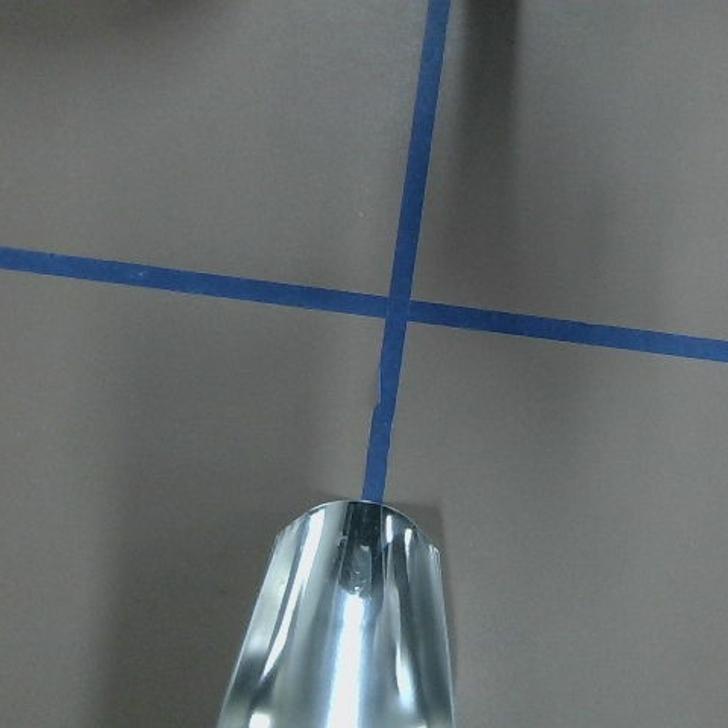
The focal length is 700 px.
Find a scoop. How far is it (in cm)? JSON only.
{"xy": [346, 643], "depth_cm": 29.8}
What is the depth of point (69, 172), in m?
0.322
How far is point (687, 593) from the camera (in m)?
0.328
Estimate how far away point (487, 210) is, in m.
0.328
